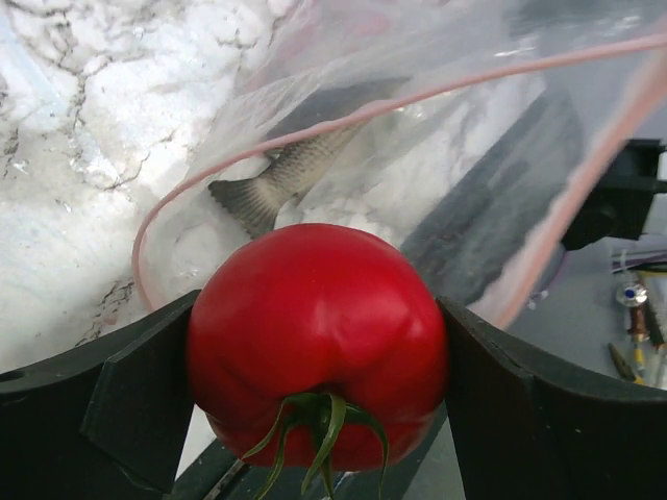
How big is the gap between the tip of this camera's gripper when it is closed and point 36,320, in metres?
0.14

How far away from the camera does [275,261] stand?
4.34 inches

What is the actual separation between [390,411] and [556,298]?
1.662 feet

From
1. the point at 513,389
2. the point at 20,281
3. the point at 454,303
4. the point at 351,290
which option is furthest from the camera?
the point at 20,281

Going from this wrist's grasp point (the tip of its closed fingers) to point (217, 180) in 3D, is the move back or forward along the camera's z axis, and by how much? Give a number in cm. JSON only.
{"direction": "forward", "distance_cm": 9.4}

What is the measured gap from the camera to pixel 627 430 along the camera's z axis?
0.05 m

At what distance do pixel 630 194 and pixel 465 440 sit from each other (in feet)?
1.04

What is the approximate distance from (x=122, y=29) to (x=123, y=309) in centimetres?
15.6

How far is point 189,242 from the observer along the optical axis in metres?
0.24

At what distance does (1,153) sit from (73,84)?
0.164 feet

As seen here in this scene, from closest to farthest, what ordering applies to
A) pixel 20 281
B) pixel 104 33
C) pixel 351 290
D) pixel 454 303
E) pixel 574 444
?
pixel 574 444
pixel 351 290
pixel 454 303
pixel 20 281
pixel 104 33

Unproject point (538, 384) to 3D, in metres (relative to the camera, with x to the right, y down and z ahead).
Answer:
(0.036, 0.023, 0.073)

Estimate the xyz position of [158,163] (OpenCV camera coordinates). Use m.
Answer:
(-0.101, -0.053, 0.232)

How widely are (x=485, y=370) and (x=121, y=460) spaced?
0.276 feet

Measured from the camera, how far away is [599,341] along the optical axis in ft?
2.00

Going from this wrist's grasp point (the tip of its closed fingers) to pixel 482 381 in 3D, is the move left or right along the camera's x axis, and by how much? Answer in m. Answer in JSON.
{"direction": "right", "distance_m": 0.042}

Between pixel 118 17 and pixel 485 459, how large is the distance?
27.3cm

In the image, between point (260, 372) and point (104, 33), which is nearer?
point (260, 372)

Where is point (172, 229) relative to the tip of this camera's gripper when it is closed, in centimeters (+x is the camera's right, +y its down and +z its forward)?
(-8.7, -3.3, 8.4)

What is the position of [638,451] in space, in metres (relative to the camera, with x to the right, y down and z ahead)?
(0.038, 0.025, 0.051)

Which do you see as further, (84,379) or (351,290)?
(351,290)

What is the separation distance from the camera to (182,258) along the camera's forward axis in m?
0.23

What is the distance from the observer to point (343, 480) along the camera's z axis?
0.29 m

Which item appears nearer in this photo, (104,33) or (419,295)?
(419,295)

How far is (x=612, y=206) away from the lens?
34.4cm

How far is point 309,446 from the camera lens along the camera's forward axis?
4.30 inches

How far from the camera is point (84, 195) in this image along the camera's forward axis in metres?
0.21
